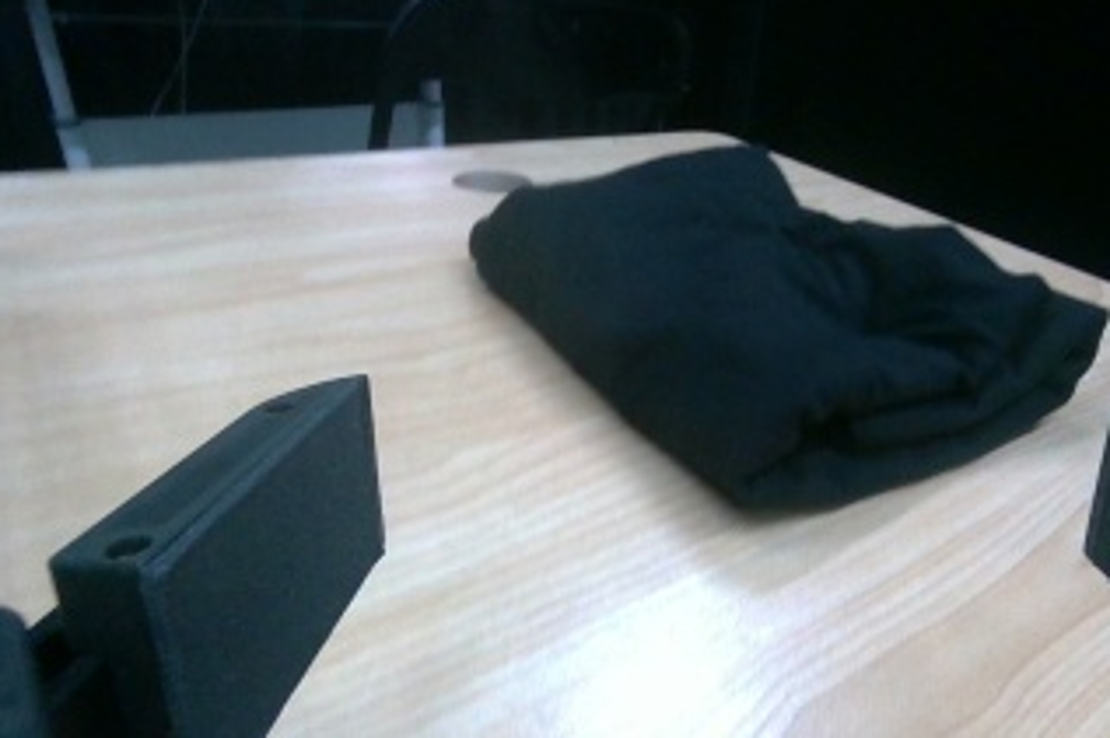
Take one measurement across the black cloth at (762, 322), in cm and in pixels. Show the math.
True size ≈ 21.0 cm
Opposite edges: (518, 191), (993, 446)
Apparent size = √((993 − 518)² + (446 − 191)²) = 539 px
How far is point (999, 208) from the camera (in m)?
1.07
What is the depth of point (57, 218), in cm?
36.1
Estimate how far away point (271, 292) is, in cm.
31.6
